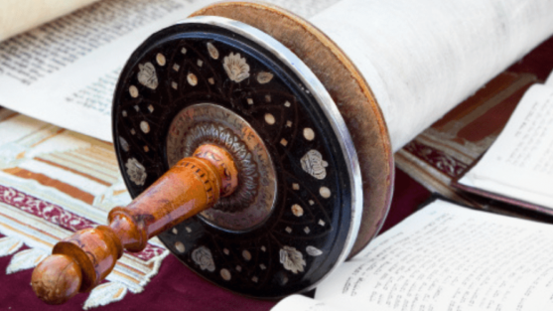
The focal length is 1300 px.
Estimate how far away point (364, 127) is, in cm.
86.0
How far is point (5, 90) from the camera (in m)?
1.114
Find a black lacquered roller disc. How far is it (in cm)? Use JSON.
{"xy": [263, 133], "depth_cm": 86.4}
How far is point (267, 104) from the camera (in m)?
0.856
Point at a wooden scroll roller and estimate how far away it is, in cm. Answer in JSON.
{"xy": [373, 68], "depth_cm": 90.5}
